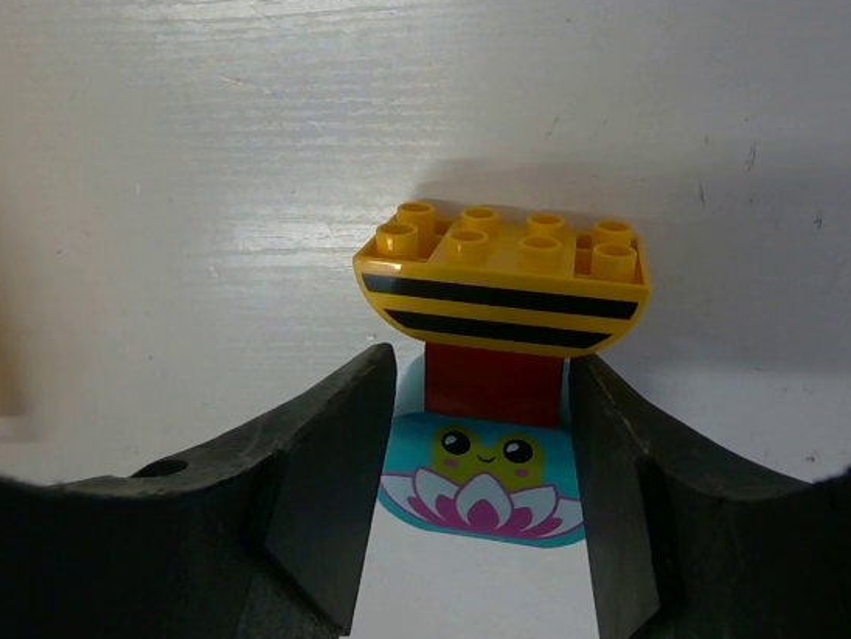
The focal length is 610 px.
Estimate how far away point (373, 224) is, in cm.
16.0
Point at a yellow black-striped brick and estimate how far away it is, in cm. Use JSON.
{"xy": [505, 282], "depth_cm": 12.5}
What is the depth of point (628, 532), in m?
0.078
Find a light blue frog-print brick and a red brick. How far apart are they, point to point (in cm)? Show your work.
Light blue frog-print brick: pixel (482, 484), depth ≈ 14.6 cm
Red brick: pixel (493, 383), depth ≈ 14.1 cm
Offset across the image ≈ 2.5 cm
Depth offset = 14.6 − 14.1 = 0.5 cm
Distance = √(offset across the image² + depth offset²) = √(2.5² + 0.5²) = 2.5 cm
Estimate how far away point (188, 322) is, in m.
0.182
